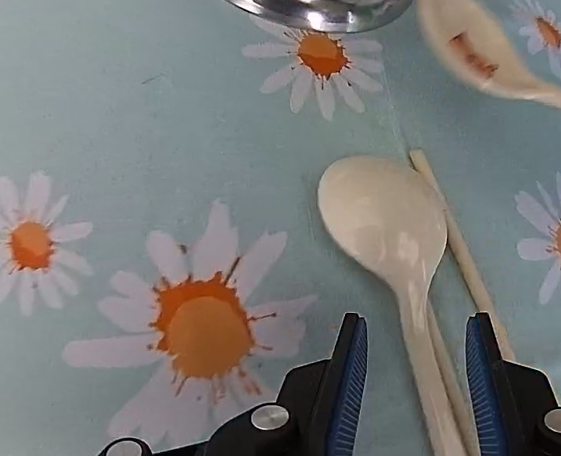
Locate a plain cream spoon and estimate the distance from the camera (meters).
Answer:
[385,219], 0.143 meters

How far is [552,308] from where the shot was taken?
166 millimetres

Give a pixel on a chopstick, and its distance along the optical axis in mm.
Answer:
(467,265), 156 mm

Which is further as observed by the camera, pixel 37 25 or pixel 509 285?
pixel 509 285

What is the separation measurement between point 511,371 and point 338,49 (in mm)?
131

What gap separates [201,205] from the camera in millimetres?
137

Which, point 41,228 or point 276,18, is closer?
point 41,228

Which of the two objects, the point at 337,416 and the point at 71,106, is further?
the point at 71,106

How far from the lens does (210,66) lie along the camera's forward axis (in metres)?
0.152

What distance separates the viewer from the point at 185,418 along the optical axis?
0.118m

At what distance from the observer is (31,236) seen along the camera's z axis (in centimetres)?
11.9

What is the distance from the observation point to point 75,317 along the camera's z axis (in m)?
0.117

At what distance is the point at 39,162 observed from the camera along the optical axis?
0.125 meters

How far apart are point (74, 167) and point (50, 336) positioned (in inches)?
1.80

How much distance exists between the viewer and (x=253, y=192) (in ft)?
0.471

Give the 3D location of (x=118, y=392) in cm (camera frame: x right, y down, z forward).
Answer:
(-4.3, 4.1, 11.4)

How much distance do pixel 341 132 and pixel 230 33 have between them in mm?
53

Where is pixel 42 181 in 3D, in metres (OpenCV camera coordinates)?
(-0.068, -0.012, 0.124)
